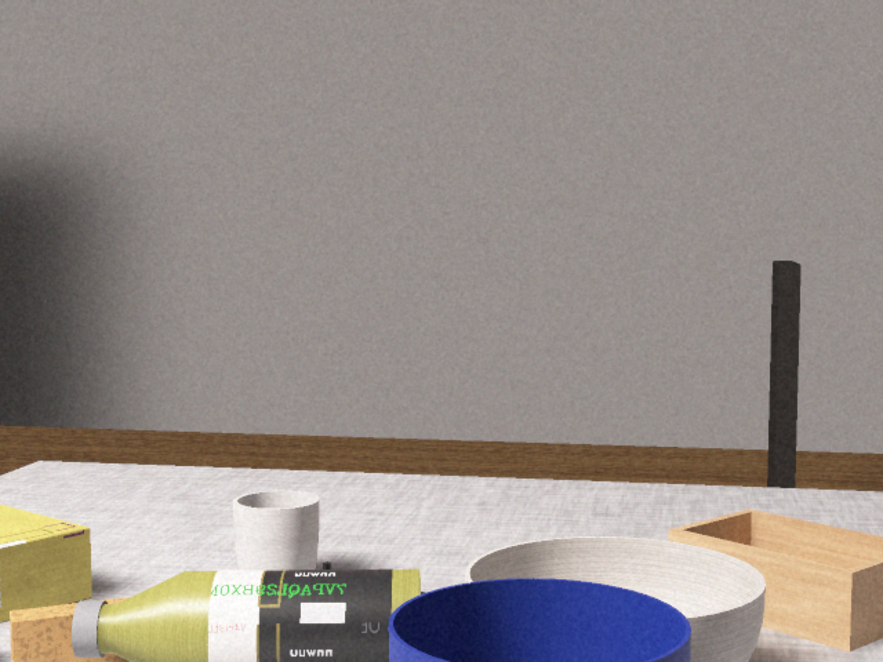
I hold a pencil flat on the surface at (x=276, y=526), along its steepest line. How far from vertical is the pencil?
~1°

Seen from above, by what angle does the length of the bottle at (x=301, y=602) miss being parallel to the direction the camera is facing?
~89°

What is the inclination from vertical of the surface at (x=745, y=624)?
~3°

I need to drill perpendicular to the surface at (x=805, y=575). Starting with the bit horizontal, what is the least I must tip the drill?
~0°

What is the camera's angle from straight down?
~85°

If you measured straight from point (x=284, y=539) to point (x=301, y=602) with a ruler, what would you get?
~7 inches

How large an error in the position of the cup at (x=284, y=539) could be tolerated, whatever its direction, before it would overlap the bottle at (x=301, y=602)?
~5 inches

